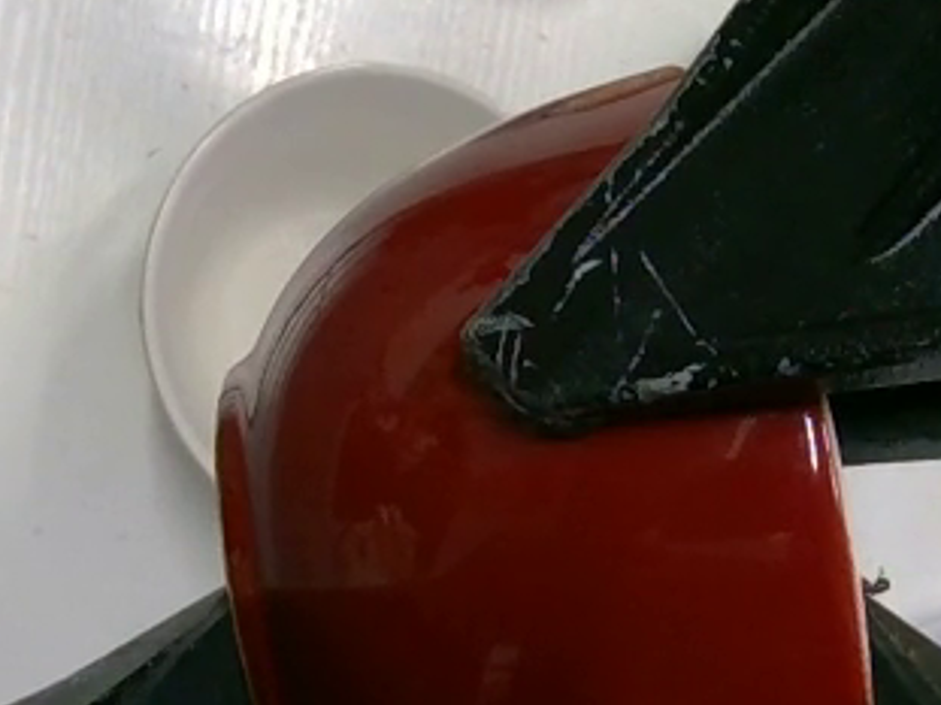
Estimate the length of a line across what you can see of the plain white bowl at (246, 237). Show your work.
Real size: about 9.4 cm
Opposite edges: (152, 381), (400, 68)
Size in the image = sqrt((400 - 152)^2 + (381 - 68)^2) = 399 px
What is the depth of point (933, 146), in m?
0.103
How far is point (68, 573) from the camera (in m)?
0.312
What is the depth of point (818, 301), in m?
0.101
